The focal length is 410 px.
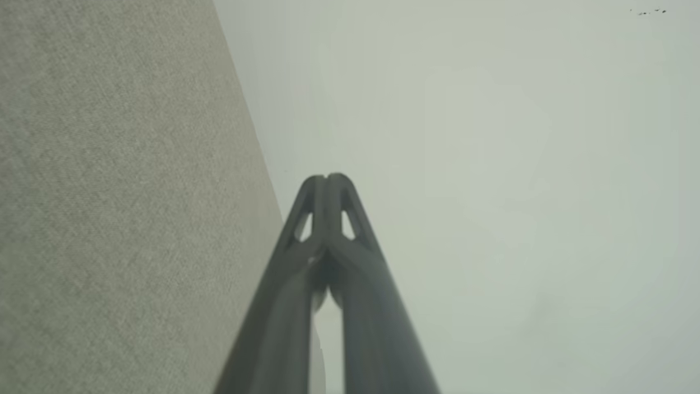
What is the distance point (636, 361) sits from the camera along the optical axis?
1.04 metres

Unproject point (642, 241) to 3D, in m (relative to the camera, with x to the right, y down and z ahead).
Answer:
(0.571, 0.087, 0.797)

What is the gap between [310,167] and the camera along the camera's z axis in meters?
0.70

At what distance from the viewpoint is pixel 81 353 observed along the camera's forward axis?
0.587ft

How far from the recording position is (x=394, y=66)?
1.890 ft

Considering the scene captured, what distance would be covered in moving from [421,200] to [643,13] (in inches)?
16.93

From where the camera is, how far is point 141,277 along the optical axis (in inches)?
8.64

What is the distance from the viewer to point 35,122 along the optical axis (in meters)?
0.16

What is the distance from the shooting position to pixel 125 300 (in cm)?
20.8

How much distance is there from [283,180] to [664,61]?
615mm

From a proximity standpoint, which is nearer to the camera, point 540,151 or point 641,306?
point 540,151

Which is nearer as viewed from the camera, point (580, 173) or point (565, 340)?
point (580, 173)

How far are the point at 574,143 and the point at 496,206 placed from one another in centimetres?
17.1

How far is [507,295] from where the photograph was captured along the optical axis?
0.92 meters

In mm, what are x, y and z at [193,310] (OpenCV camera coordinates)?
(-103, 74, 271)

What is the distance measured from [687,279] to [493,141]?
59.5cm

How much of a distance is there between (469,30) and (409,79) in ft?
0.35

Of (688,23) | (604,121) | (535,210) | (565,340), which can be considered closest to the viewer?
(688,23)

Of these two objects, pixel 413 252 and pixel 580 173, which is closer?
pixel 580 173

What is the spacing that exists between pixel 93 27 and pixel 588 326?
1.12 metres

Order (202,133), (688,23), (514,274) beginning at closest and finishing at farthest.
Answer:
(202,133)
(688,23)
(514,274)

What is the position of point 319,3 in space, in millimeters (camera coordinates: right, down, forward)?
(-41, -261, 522)

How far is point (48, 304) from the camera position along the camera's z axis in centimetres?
16.2
